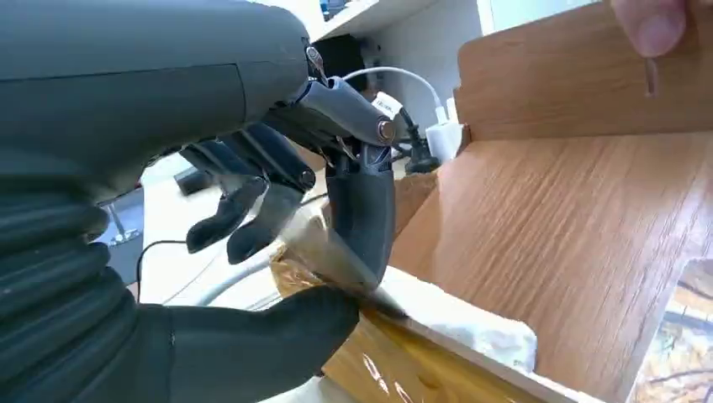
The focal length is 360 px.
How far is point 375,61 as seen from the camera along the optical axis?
0.757 meters

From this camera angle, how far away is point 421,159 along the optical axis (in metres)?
0.347

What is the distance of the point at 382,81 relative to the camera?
0.773m
